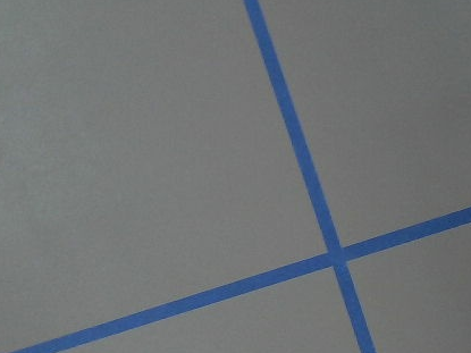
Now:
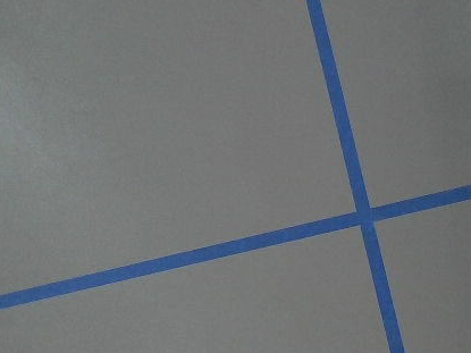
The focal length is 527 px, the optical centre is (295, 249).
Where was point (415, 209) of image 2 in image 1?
[388, 245]
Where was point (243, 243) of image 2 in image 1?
[216, 293]
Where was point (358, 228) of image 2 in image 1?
[330, 269]
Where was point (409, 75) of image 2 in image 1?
[370, 107]
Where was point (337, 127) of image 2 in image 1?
[301, 167]
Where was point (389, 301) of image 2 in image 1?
[369, 341]
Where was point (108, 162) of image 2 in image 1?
[73, 222]
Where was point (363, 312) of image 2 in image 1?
out of view
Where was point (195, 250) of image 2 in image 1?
[169, 304]
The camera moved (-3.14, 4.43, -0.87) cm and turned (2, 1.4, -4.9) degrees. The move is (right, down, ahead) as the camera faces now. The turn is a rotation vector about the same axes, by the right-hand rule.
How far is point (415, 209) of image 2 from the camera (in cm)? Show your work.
Match in image 1: (388, 245)
Lens distortion: small
Corrected for the turn = (388, 245) rotated by (-2, -1.4, 4.9) degrees = (374, 271)
Disparity in y = 271 - 209 = 62 px
Pixels from centre = 271 - 249 = 22 px
Depth = (focal length * move down - pixels from centre * move ahead) / disparity = (527 * 4.43 - 22 * (-0.87)) / 62 = (2334.61 - (-19.14)) / 62 = 2353.75 / 62 = 38.0 cm
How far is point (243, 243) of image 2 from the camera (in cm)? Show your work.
Match in image 1: (216, 293)
Lens distortion: small
Corrected for the turn = (216, 293) rotated by (-2, -1.4, 4.9) degrees = (198, 304)
Disparity in y = 304 - 243 = 61 px
Pixels from centre = 304 - 249 = 55 px
Depth = (focal length * move down - pixels from centre * move ahead) / disparity = (527 * 4.43 - 55 * (-0.87)) / 61 = (2334.61 - (-47.85)) / 61 = 2382.46 / 61 = 39.1 cm
